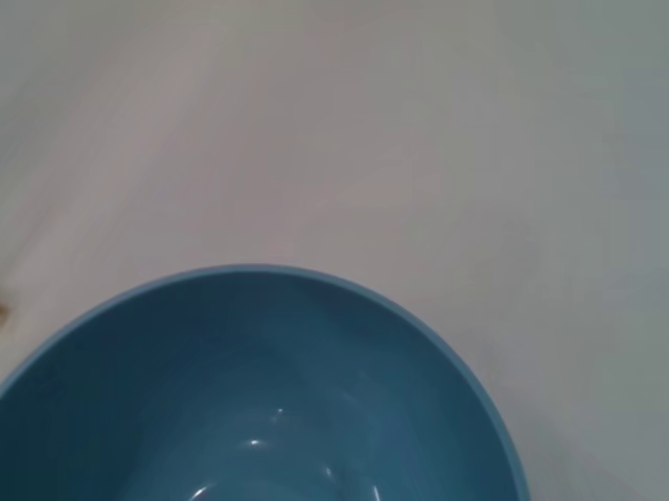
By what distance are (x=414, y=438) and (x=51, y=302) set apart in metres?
0.220

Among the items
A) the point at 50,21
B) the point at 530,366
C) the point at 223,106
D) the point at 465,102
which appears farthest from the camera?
the point at 50,21

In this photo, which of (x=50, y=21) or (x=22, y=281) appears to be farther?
(x=50, y=21)

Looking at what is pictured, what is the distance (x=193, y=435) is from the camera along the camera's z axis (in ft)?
0.856

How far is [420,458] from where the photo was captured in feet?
0.749

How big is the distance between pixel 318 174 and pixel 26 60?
33.7 centimetres

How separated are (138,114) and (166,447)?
261 mm

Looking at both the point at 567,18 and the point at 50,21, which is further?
the point at 50,21

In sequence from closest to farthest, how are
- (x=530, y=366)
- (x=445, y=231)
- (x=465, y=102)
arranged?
(x=530, y=366) → (x=445, y=231) → (x=465, y=102)

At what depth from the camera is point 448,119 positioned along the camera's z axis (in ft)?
1.159

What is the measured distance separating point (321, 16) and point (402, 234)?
0.734ft

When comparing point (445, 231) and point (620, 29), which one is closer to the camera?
point (445, 231)

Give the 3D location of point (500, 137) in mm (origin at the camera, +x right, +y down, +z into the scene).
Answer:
(83, -60, 334)

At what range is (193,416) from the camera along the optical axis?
0.855 ft

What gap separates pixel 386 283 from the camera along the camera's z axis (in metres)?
0.294

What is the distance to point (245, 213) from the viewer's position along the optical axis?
13.77 inches

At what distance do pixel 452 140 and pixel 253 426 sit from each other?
0.182m

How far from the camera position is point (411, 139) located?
35.1 centimetres

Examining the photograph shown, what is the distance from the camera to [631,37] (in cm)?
35.5

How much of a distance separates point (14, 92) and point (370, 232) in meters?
0.357

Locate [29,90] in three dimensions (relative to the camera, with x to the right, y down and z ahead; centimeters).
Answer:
(-24.6, -12.8, 50.5)

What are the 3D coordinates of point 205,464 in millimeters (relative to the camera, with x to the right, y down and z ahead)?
(-55, 87, 259)

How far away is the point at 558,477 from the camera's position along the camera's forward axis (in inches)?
8.78
